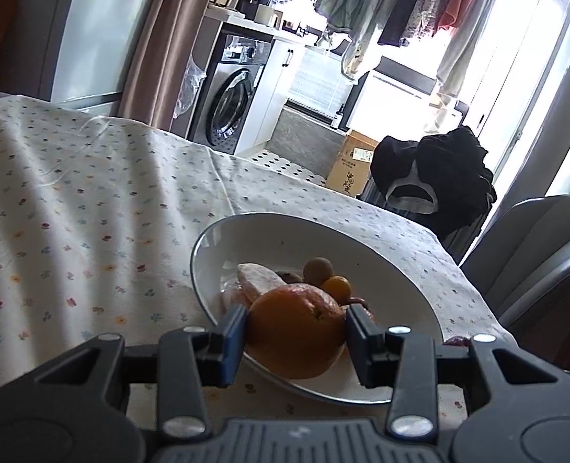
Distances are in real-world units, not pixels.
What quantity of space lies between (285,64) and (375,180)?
1429mm

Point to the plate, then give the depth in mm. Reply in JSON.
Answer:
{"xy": [387, 290], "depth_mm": 344}

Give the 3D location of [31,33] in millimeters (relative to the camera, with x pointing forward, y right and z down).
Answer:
(762, -676, -514)

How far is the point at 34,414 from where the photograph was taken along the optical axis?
2.19 inches

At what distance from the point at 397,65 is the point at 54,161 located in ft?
8.39

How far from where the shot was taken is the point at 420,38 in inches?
75.34

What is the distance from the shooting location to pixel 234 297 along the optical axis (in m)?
0.26

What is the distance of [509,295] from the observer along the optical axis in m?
0.94

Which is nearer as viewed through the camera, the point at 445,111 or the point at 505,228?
the point at 505,228

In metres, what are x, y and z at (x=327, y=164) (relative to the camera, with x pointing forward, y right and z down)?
(2.776, 0.303, -0.488)

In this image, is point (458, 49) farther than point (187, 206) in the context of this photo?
Yes

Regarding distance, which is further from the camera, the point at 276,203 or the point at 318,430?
the point at 276,203

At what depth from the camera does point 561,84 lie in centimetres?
101.1

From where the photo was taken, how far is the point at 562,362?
1.07 meters

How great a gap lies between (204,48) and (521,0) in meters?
1.78

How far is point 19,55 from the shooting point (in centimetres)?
78.8

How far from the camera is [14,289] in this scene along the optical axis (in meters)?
0.21

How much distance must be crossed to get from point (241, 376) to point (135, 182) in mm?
246
